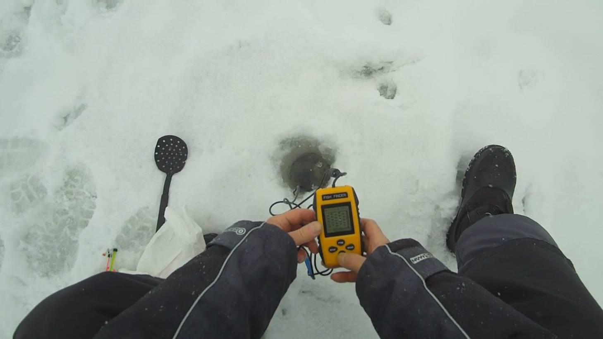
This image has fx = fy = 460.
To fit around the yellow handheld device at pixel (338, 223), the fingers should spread 0.075 m.
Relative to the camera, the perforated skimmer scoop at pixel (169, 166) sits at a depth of 1.177 m.
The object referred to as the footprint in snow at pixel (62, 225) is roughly 0.295 m long.
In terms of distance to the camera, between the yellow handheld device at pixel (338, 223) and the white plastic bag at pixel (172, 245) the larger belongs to the white plastic bag.
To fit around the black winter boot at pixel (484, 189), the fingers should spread 0.137 m.
